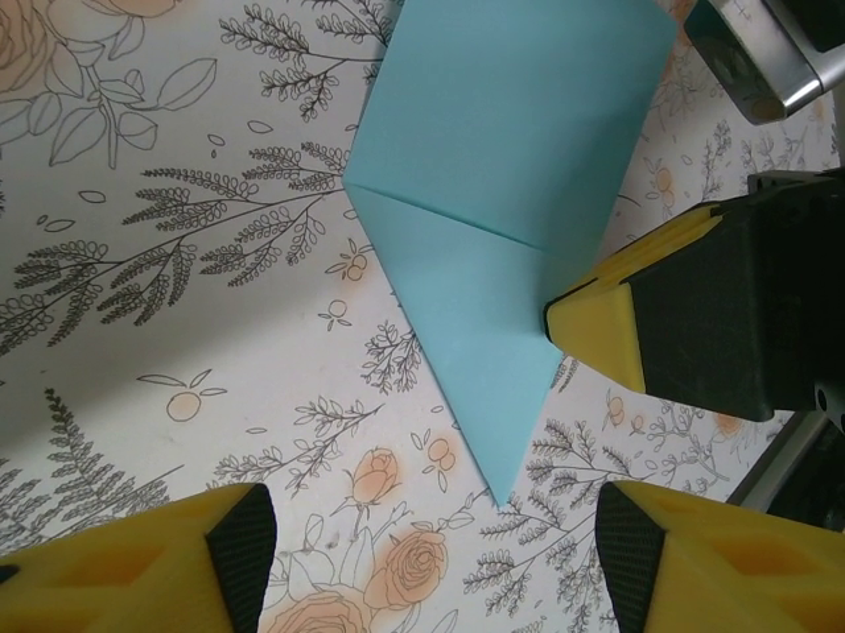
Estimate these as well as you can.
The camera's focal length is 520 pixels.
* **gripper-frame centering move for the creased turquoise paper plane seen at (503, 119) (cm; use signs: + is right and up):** [2.6, 5.5]
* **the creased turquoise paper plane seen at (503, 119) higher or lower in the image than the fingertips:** higher
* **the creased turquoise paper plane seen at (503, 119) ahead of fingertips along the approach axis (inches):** 5.2
